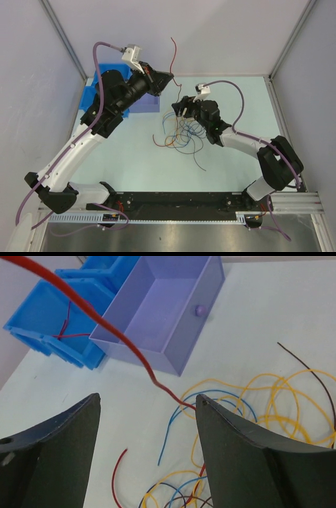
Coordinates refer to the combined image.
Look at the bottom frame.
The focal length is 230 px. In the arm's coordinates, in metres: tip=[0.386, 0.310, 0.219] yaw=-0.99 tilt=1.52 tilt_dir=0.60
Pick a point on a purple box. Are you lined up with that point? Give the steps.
Purple box: pixel (161, 306)
Where the gripper would land if it went straight down: (216, 468)
Gap right in the image ≈ -0.054 m
Gap up in the image ≈ 0.319 m
Image right, in the arm's axes = (cos(yaw), sin(yaw)) = (cos(-0.99), sin(-0.99)) = (0.549, -0.836)
Image up, in the arm's axes = (-sin(yaw), cos(yaw)) = (0.836, 0.549)
Move = gap right × image right + gap up × image up = -0.054 × (0.549, -0.836) + 0.319 × (0.836, 0.549) = (0.237, 0.220) m
Goal = tip + move = (0.386, 0.310) + (0.237, 0.220) = (0.623, 0.530) m
Distance to move = √(0.237² + 0.220²) = 0.323 m
Lined up (within 0.02 m)? 0.323 ≥ 0.02, so no
